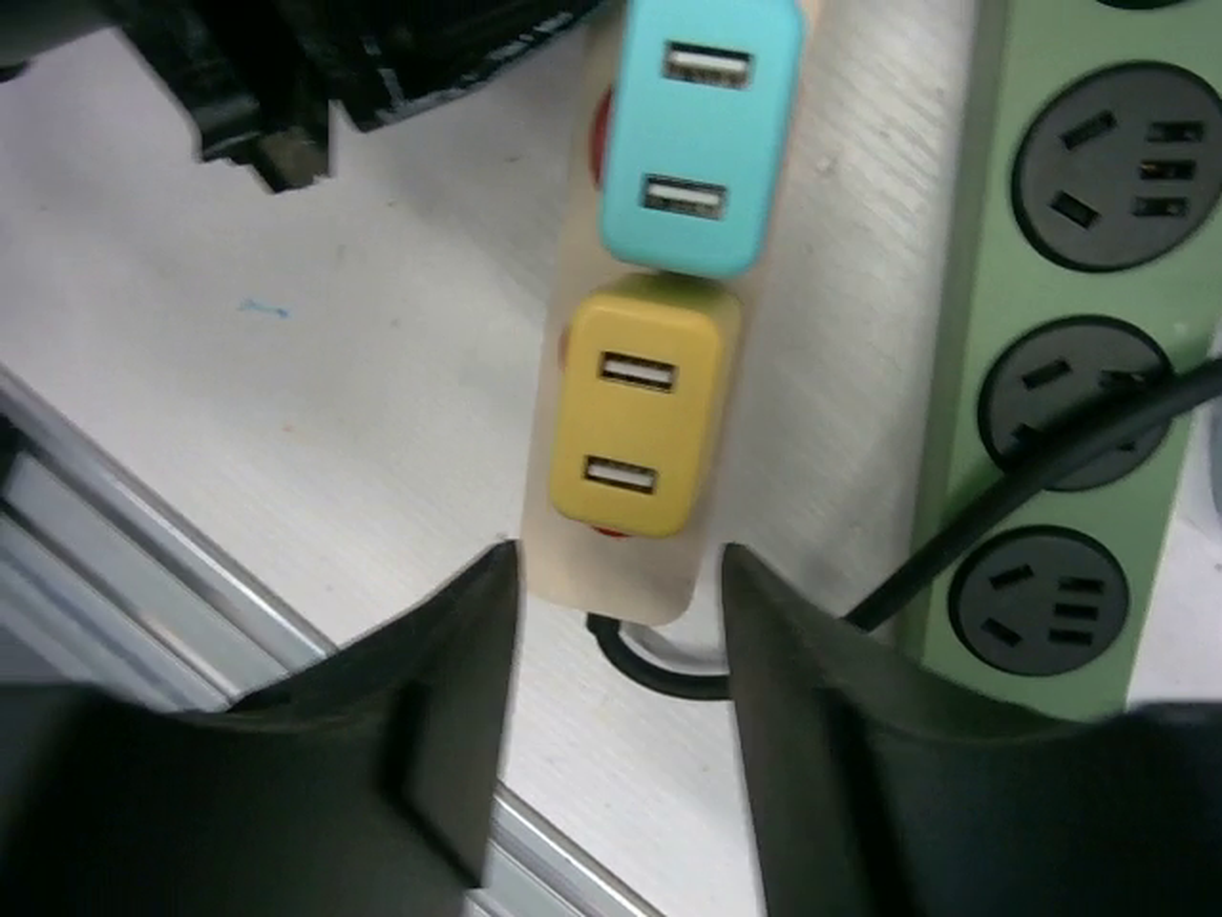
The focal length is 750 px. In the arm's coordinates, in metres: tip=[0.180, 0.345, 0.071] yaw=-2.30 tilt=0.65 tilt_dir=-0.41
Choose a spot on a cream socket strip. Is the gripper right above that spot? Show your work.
Cream socket strip: at (652, 579)
Going straight down, the gripper lands at: (672, 479)
Gap right in the picture ≈ 0.000 m
Gap up in the picture ≈ -0.017 m
Picture right, in the arm's axes = (cos(yaw), sin(yaw)) = (cos(-2.30), sin(-2.30)) = (-0.666, -0.746)
Picture up, in the arm's axes = (-sin(yaw), cos(yaw)) = (0.746, -0.666)
Move = gap right × picture right + gap up × picture up = 0.000 × (-0.666, -0.746) + (-0.017) × (0.746, -0.666) = (-0.013, 0.011) m
Target = tip + move = (0.180, 0.345) + (-0.013, 0.011) = (0.167, 0.356) m
Length of the move = √((-0.013)² + 0.011²) = 0.017 m
Lined up (within 0.02 m)? 0.017 < 0.02, so yes
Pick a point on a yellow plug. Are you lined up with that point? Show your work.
Yellow plug: at (640, 402)
Going straight down, the gripper lands at: (672, 479)
Gap right in the picture ≈ 0.008 m (measured parallel to the ground, though from here the point appears left of the landing spot)
Gap up in the picture ≈ 0.035 m
Picture right, in the arm's axes = (cos(yaw), sin(yaw)) = (cos(-2.30), sin(-2.30)) = (-0.666, -0.746)
Picture up, in the arm's axes = (-sin(yaw), cos(yaw)) = (0.746, -0.666)
Move = gap right × picture right + gap up × picture up = 0.008 × (-0.666, -0.746) + 0.035 × (0.746, -0.666) = (0.021, -0.029) m
Target = tip + move = (0.180, 0.345) + (0.021, -0.029) = (0.201, 0.316) m
Length of the move = √(0.021² + (-0.029)²) = 0.036 m
Lined up (within 0.02 m)? 0.036 ≥ 0.02, so no
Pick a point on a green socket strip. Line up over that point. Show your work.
Green socket strip: at (1089, 344)
Going straight down, the gripper lands at: (672, 479)
Gap right in the picture ≈ 0.087 m
Gap up in the picture ≈ 0.042 m
Picture right, in the arm's axes = (cos(yaw), sin(yaw)) = (cos(-2.30), sin(-2.30)) = (-0.666, -0.746)
Picture up, in the arm's axes = (-sin(yaw), cos(yaw)) = (0.746, -0.666)
Move = gap right × picture right + gap up × picture up = 0.087 × (-0.666, -0.746) + 0.042 × (0.746, -0.666) = (-0.027, -0.093) m
Target = tip + move = (0.180, 0.345) + (-0.027, -0.093) = (0.153, 0.252) m
Length of the move = √((-0.027)² + (-0.093)²) = 0.097 m
Lined up already (within 0.02 m)? 0.097 ≥ 0.02, so no
